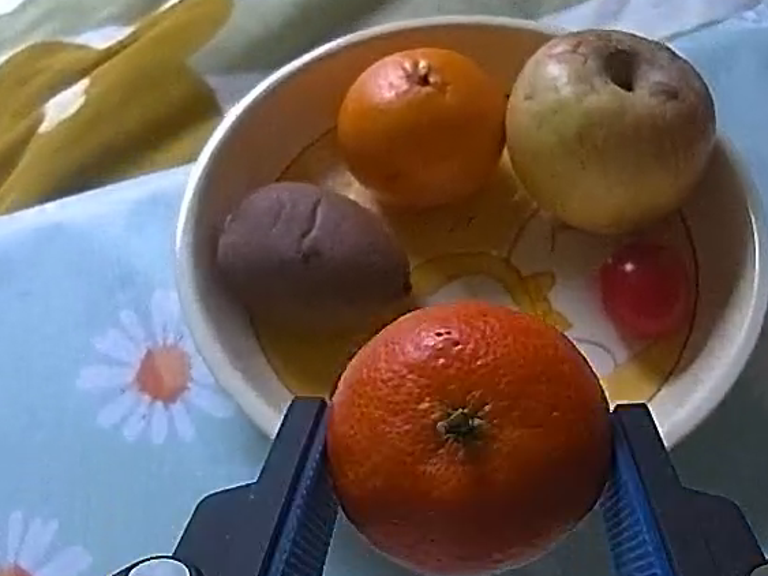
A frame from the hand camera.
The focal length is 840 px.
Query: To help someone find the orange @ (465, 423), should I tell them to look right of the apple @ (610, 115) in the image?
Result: No.
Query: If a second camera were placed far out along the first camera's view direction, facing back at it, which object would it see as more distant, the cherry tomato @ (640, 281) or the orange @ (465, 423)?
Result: The orange.
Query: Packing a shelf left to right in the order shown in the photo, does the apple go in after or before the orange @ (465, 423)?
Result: After.
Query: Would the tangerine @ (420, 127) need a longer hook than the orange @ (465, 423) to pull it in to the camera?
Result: Yes.
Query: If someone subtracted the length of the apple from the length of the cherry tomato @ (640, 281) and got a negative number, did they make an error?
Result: No.
